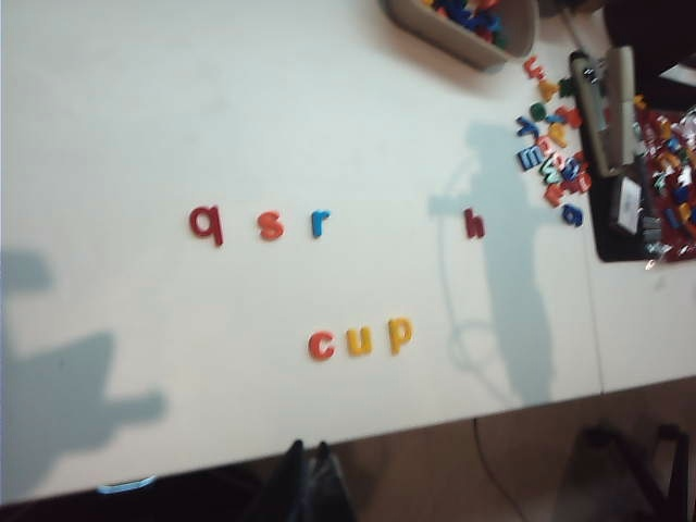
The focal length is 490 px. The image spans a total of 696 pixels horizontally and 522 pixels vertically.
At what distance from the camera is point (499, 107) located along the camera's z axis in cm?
58.8

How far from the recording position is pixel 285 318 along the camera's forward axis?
1.375 ft

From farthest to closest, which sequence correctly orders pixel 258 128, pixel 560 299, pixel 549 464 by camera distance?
pixel 549 464, pixel 560 299, pixel 258 128

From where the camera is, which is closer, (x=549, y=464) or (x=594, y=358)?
(x=594, y=358)

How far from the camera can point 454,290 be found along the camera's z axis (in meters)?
0.513

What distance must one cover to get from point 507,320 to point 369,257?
183 millimetres

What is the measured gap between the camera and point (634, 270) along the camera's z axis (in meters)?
0.670

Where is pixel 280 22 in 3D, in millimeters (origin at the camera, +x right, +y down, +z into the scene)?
(-72, -222, 459)

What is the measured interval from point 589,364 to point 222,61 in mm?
523

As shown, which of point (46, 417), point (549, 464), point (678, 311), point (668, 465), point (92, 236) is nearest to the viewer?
point (46, 417)

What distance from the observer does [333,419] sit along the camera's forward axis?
425 mm

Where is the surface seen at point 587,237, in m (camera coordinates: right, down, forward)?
(0.294, -0.032, 0.633)

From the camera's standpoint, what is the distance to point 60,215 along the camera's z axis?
0.350 m

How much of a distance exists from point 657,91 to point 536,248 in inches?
15.32

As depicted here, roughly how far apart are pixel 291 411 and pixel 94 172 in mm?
239

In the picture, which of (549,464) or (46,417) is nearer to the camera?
(46,417)

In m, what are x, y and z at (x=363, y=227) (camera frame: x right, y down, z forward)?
(0.006, -0.033, 0.471)

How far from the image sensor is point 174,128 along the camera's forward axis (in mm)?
398

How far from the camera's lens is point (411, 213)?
50.1 centimetres

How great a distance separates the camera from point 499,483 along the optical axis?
1.405 metres

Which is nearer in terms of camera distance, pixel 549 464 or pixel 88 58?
pixel 88 58

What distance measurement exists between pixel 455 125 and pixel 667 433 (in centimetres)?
174.8

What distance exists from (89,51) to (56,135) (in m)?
0.072
